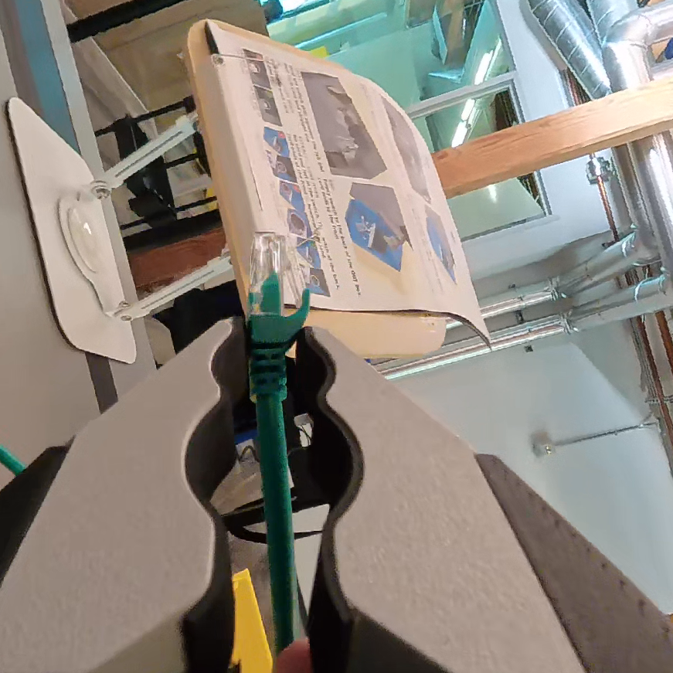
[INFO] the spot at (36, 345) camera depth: 0.4 m
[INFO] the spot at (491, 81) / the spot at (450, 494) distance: 4.6 m
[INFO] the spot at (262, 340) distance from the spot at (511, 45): 4.7 m
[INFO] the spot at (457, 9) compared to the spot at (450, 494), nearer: the spot at (450, 494)
